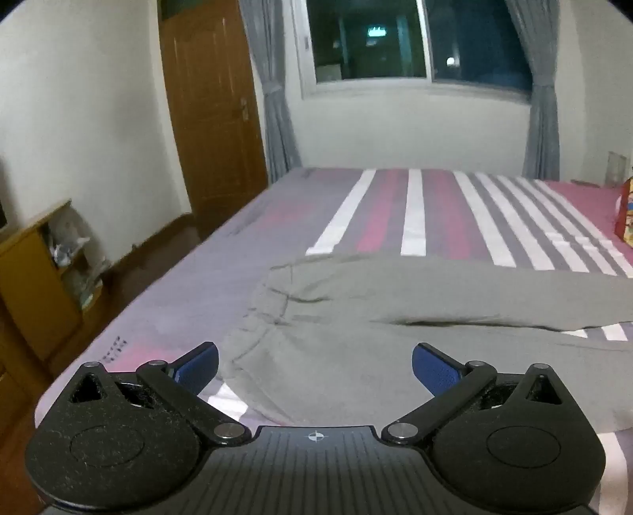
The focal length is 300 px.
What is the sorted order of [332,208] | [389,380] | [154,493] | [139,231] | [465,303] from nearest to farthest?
[154,493] → [389,380] → [465,303] → [332,208] → [139,231]

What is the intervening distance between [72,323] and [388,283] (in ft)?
5.539

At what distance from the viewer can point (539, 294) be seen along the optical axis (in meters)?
0.381

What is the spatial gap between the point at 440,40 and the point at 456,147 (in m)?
0.765

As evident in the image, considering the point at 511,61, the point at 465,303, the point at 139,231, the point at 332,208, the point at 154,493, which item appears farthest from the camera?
the point at 139,231

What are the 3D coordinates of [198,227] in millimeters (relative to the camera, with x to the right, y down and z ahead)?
(-871, -316, 2270)

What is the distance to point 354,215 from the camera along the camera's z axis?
72.8 centimetres

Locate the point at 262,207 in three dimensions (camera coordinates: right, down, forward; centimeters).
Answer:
(-11.7, -15.7, 77.5)

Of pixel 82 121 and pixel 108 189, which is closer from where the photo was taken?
pixel 82 121

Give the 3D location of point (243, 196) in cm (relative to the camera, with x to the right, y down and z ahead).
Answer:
(-45.3, -51.4, 209.4)

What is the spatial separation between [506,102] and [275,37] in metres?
1.521

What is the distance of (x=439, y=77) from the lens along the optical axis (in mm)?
1482

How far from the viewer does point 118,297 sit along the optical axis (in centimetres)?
154.0

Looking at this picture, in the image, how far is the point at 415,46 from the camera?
142.3 centimetres

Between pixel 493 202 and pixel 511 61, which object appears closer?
pixel 493 202

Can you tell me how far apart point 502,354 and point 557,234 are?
589mm

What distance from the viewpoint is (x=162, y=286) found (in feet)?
1.763

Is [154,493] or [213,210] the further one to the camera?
[213,210]

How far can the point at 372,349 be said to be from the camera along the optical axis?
1.165 ft

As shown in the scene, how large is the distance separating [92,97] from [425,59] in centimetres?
221.3

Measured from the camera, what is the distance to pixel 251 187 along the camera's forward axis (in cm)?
204.4

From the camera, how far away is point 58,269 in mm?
1205

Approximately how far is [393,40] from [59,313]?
2605 mm
